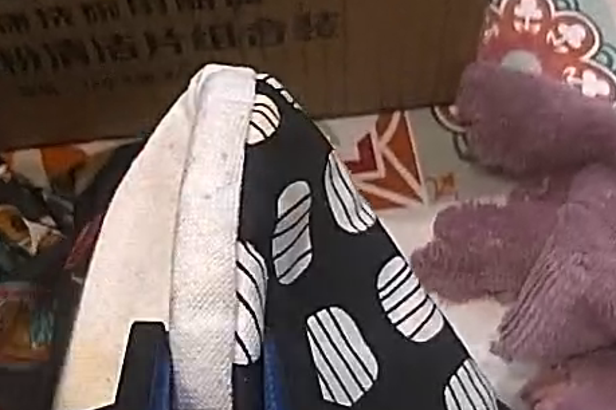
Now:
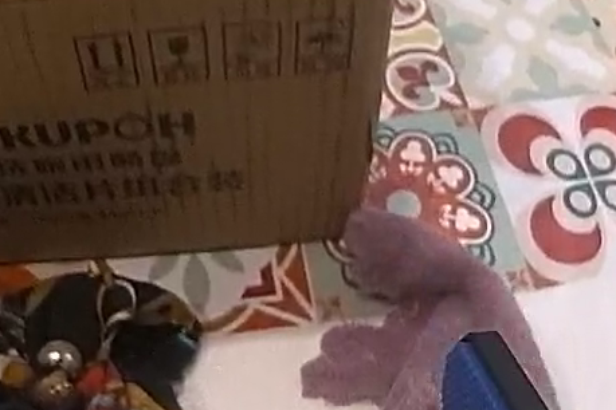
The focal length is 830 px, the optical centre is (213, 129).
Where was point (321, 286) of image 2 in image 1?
[430, 160]
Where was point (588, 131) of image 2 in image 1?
out of view
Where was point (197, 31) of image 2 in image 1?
out of view
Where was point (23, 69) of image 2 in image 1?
out of view
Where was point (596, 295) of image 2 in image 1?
out of view
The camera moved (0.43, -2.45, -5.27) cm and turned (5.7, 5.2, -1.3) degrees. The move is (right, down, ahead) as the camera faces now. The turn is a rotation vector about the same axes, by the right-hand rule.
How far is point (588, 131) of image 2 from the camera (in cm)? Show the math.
In image 1: out of view, so can't triangulate
Estimated depth ≈ 37.6 cm
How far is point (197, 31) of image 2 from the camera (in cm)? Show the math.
In image 1: out of view, so can't triangulate
Estimated depth ≈ 24.0 cm
